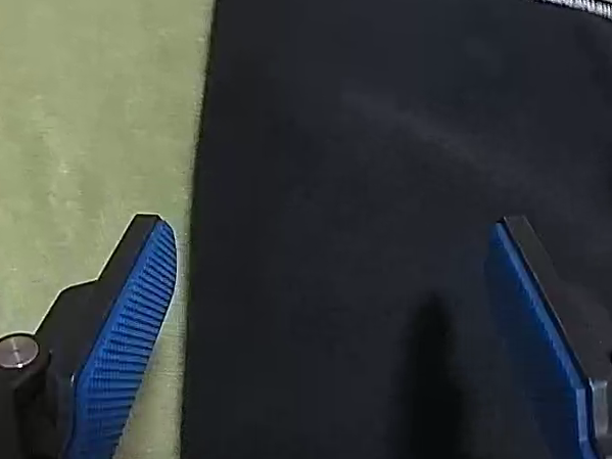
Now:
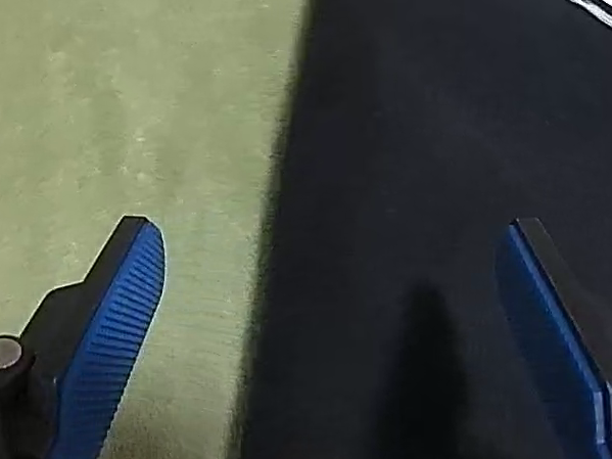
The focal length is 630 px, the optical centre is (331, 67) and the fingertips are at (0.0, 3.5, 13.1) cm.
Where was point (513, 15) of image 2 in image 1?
[410, 2]
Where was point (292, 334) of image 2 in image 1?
[218, 331]
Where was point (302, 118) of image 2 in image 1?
[209, 131]
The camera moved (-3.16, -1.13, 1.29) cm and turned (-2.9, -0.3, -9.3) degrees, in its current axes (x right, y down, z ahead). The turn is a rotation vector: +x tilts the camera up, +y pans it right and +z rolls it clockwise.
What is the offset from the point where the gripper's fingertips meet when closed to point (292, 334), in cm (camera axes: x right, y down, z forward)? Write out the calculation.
Same point in image 1: (218, 331)
Lens distortion: too large to triangulate
Depth by eye ≈ 14.6 cm
Right of the camera ≈ -1.0 cm
Down from the camera ≈ 6.6 cm
From the fingertips = (right, down, depth) − fingertips = (-1.0, 6.6, 14.6) − (0.0, 3.5, 13.1) = (-1.0, 3.1, 1.5) cm
Is that point where the fingertips would close? no
